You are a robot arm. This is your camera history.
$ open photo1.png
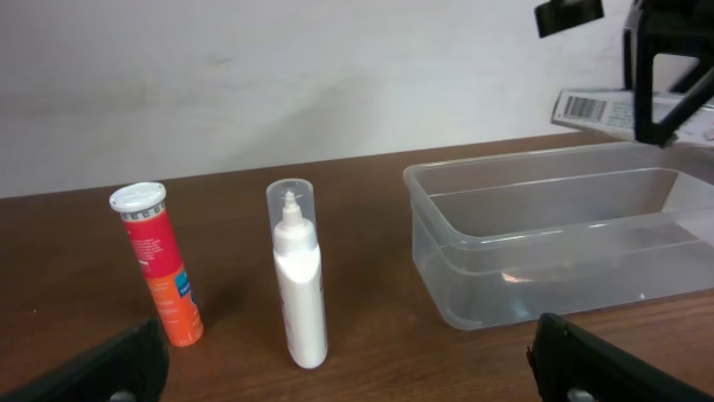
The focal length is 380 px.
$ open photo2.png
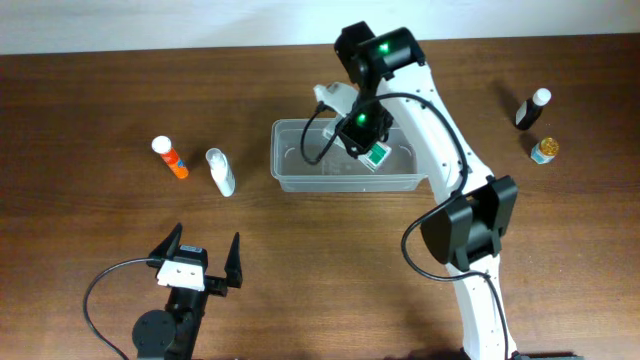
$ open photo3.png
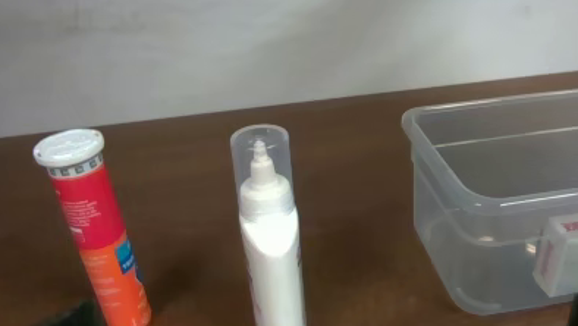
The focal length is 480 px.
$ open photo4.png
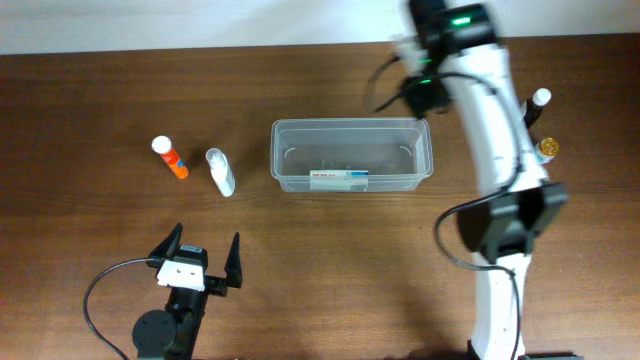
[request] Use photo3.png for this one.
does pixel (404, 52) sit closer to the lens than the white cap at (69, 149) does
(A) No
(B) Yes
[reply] (A)
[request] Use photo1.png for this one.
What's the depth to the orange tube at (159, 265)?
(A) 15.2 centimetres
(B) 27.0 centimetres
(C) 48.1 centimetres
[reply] (B)
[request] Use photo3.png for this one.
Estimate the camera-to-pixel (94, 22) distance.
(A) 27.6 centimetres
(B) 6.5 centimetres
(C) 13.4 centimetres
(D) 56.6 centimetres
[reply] (D)
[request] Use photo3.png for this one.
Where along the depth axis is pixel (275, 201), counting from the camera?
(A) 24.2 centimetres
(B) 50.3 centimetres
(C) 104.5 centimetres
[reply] (A)
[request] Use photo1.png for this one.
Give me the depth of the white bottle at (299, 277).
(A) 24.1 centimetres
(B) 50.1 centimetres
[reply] (A)
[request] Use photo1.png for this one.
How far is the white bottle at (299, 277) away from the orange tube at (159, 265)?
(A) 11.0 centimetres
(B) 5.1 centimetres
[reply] (A)
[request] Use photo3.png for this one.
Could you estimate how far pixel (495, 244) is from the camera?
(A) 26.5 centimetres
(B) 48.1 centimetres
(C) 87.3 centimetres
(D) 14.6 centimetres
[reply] (A)
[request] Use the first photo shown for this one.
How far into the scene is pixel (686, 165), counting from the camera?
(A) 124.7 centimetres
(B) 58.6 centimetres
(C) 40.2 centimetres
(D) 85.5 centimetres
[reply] (C)
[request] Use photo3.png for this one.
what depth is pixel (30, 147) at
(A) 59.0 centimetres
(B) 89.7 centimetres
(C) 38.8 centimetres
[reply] (A)
